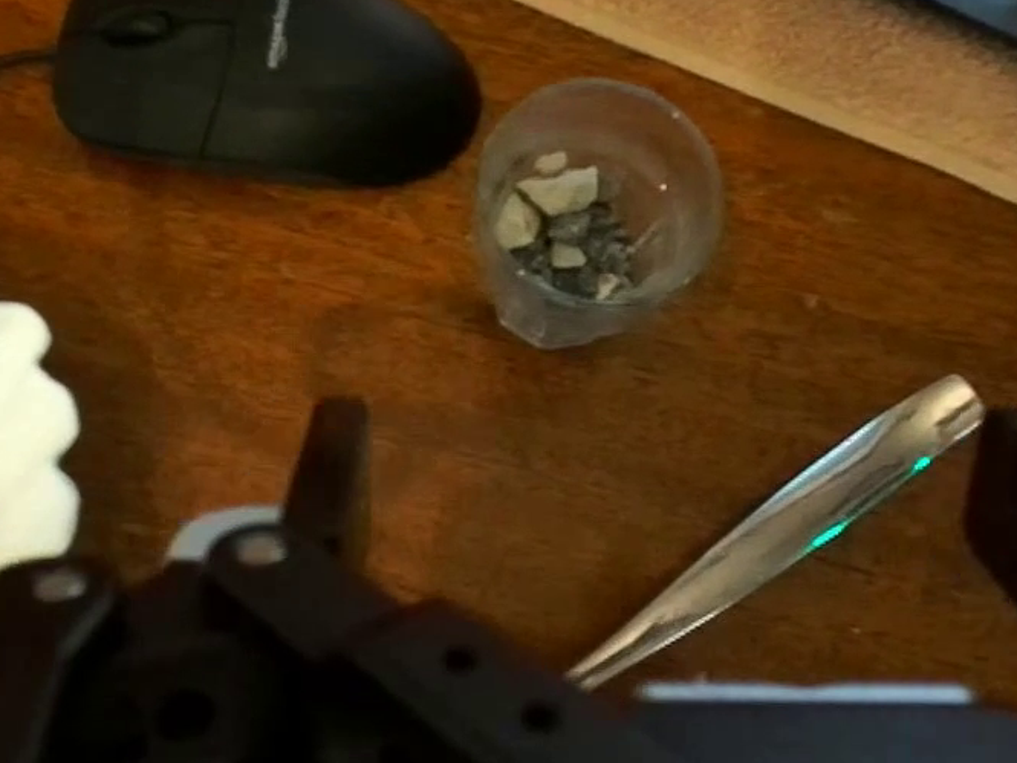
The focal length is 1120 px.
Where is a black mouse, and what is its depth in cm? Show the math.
Pixel: (245, 61)
Endpoints: (62, 27), (479, 95)
Apparent size = √((479 - 62)² + (95 - 27)²) = 423 px
True size ≈ 10.6 cm
Depth = focal length · true size / apparent size = 1120 · 10.6 / 423 = 28.1 cm
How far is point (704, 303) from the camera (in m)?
0.291
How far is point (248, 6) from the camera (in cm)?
27.1
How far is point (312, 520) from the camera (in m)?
0.125
